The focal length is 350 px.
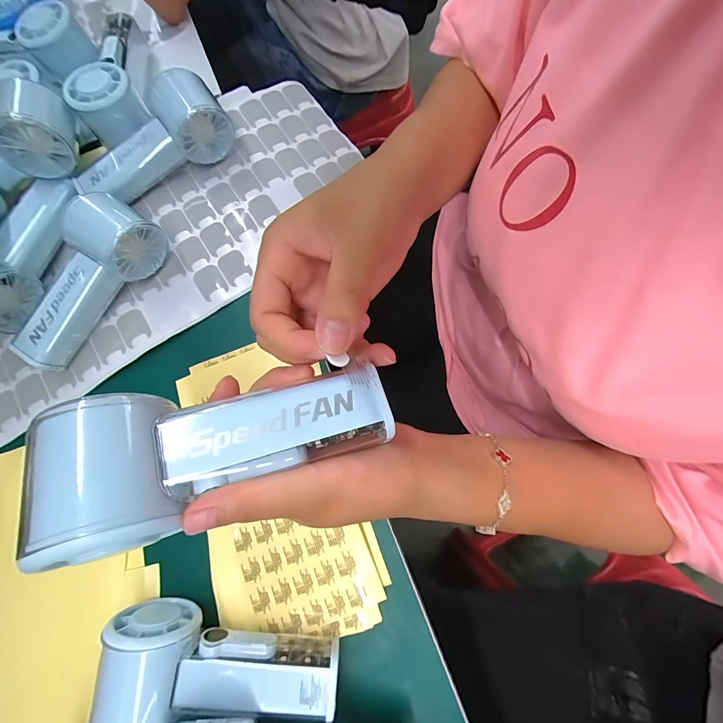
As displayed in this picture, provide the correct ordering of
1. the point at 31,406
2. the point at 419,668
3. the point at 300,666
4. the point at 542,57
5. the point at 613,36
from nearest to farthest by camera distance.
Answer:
1. the point at 613,36
2. the point at 542,57
3. the point at 300,666
4. the point at 419,668
5. the point at 31,406

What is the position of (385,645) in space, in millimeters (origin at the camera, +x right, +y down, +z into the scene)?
(17, 205, 251)

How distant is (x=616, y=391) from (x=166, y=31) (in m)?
0.580

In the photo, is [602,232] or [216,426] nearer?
[216,426]

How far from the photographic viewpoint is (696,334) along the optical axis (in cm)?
16.7

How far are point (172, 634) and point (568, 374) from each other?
0.977 feet

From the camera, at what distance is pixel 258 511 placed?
14.6 cm

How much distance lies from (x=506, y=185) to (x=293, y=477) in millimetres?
202

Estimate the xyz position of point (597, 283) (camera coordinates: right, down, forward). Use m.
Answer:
(0.130, -0.043, 0.190)

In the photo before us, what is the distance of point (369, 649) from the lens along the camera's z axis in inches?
9.84

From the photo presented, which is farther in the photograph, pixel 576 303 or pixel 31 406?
pixel 31 406

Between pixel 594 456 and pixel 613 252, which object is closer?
pixel 613 252

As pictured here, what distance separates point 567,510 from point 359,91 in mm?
704

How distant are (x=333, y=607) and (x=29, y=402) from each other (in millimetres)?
311

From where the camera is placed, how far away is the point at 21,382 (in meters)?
0.310

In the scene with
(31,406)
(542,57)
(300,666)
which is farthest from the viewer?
(31,406)

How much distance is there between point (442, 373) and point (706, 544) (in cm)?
27.1

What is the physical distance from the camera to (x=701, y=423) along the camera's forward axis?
169mm

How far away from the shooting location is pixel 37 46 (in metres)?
0.337

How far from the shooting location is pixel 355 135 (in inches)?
28.40

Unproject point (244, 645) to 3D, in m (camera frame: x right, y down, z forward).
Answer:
(-0.078, 0.189, 0.231)

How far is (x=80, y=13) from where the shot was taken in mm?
417

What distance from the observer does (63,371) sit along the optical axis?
0.309m
